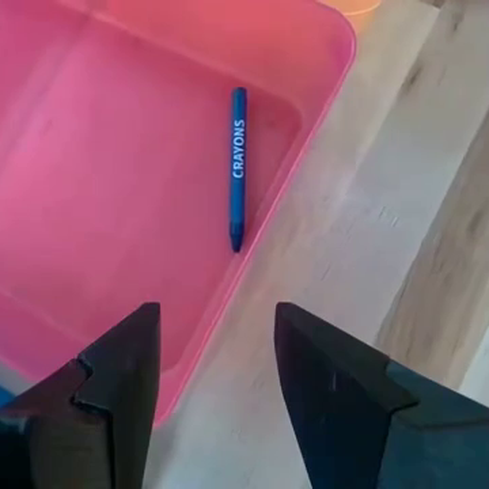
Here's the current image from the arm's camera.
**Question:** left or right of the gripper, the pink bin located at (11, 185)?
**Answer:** left

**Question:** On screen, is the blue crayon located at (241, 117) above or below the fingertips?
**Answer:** above

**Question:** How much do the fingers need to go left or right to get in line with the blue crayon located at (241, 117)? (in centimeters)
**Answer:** 1.9 right

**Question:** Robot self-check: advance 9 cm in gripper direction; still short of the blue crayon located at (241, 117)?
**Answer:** yes

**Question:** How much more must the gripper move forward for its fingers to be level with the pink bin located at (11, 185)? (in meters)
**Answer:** 0.154

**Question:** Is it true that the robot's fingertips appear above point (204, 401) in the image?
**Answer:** yes

